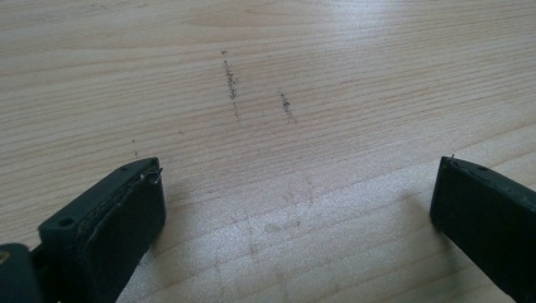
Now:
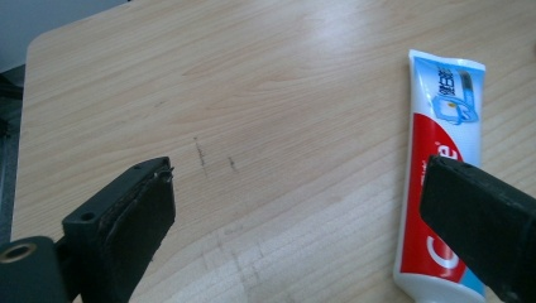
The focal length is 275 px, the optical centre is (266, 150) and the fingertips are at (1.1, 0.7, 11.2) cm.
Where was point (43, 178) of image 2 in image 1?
out of view
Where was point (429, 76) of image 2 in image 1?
out of view
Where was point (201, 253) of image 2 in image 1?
[216, 260]
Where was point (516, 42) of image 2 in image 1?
out of view
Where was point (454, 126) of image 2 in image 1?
out of view
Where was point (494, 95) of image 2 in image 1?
out of view
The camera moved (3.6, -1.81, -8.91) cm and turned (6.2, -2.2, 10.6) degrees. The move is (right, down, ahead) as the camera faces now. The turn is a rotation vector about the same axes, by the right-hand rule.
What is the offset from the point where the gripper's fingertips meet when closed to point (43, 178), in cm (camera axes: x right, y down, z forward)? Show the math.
In image 1: out of view, so can't triangulate
Estimated depth ≈ 22.2 cm
Right of the camera ≈ -18.3 cm
Down from the camera ≈ 2.3 cm
Offset = (right, down, depth) - fingertips = (-18.3, 2.3, 22.2) - (1.1, 0.7, 11.2) = (-19.4, 1.6, 11.0) cm
Between the fingers? no
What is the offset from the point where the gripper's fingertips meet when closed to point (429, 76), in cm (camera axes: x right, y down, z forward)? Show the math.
In image 1: out of view, so can't triangulate
Estimated depth ≈ 20.1 cm
Right of the camera = (x - centre x) × depth / focal length = (429 - 266) × 20.1 / 275 = 11.9 cm
Down from the camera = (y - centre y) × depth / focal length = (76 - 150) × 20.1 / 275 = -5.4 cm
Offset = (right, down, depth) - fingertips = (11.9, -5.4, 20.1) - (1.1, 0.7, 11.2) = (10.8, -6.1, 8.9) cm
Between the fingers? no
